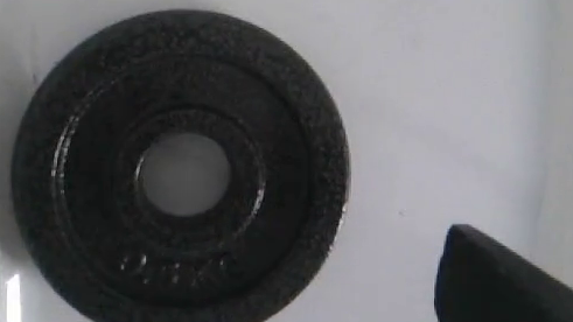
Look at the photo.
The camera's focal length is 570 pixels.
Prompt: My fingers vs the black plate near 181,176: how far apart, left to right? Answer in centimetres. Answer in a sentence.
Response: The sideways correction needed to align the end effector with the black plate near 181,176 is 1.2 centimetres left.

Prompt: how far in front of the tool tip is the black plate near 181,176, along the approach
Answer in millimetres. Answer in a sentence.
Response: To be level with the black plate near 181,176, the gripper must still advance 45 millimetres.

